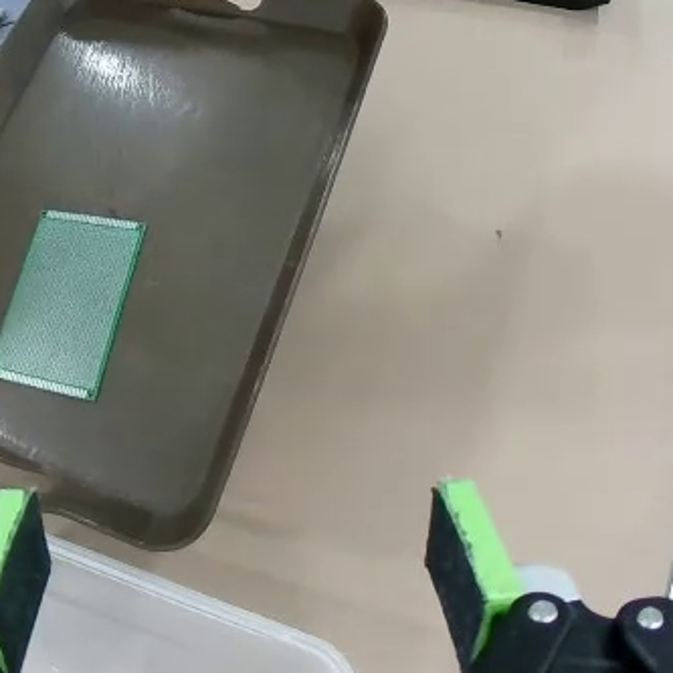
| the thin green rectangular board at pixel column 81, row 257 maximum length | 0.130m |
| Distance (the thin green rectangular board at pixel column 81, row 257, the dark brown handled tray at pixel column 193, row 116) | 0.137m |
